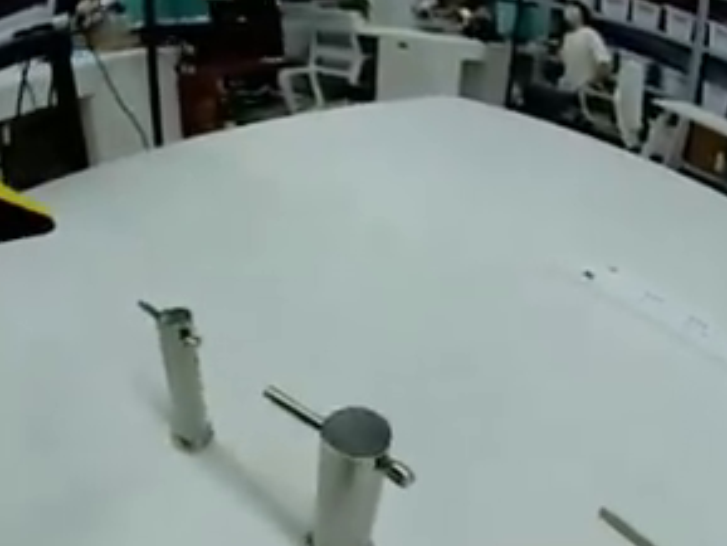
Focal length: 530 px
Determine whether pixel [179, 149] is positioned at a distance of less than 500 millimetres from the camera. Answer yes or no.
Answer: No
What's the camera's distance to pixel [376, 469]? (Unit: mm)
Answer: 135 millimetres
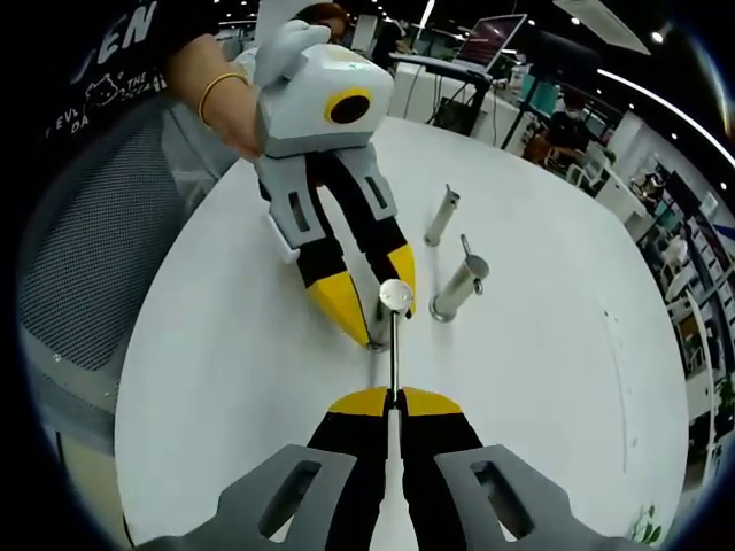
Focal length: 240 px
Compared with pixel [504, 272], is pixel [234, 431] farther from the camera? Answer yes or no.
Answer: No
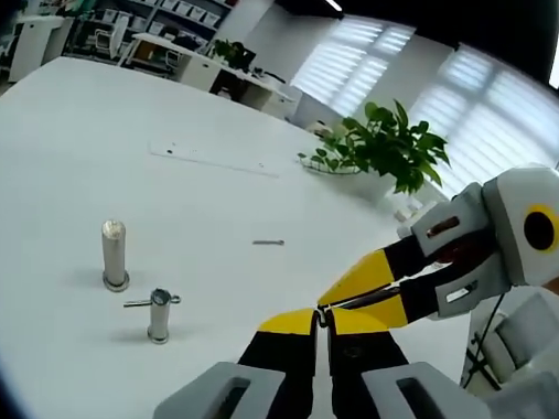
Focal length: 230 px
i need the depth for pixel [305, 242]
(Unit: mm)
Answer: 379 millimetres
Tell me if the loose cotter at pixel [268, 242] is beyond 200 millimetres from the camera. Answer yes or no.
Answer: Yes
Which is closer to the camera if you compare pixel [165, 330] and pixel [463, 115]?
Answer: Pixel [165, 330]
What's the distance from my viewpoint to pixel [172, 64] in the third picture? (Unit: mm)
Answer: 3260 millimetres
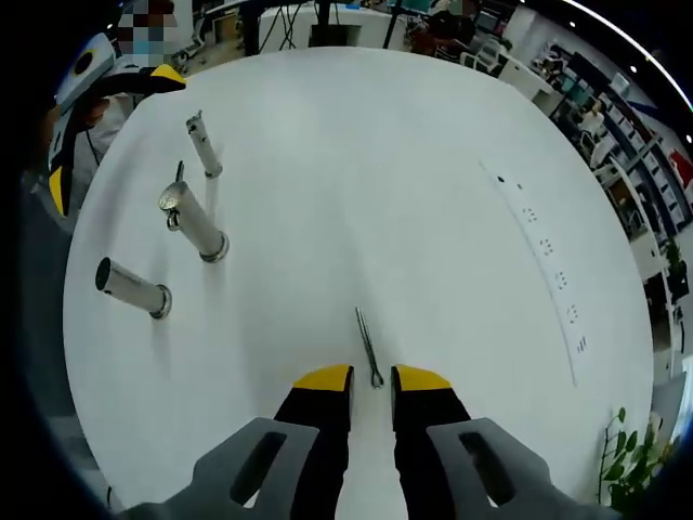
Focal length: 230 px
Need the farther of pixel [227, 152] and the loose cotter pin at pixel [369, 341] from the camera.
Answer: Pixel [227, 152]
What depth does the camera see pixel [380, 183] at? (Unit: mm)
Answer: 189 millimetres
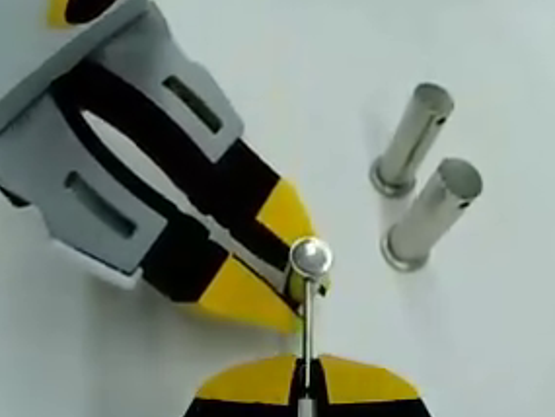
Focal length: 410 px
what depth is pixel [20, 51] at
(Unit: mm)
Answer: 75 millimetres
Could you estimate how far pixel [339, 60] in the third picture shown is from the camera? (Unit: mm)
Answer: 3323 millimetres
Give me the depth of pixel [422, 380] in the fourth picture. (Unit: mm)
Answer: 87 millimetres
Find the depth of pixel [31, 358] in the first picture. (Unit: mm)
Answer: 247 millimetres
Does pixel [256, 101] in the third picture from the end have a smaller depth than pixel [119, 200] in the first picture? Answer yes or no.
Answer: No
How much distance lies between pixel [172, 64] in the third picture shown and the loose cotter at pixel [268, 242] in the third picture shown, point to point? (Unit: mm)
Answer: 4375 millimetres
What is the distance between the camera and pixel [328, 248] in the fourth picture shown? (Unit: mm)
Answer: 159 millimetres
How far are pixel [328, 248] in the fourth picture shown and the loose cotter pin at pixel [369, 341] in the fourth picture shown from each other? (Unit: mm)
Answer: 69 millimetres
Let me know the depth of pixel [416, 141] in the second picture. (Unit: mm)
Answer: 414 millimetres
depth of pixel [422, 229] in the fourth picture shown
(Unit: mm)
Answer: 178 millimetres
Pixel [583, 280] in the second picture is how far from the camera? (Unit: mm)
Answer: 290 millimetres
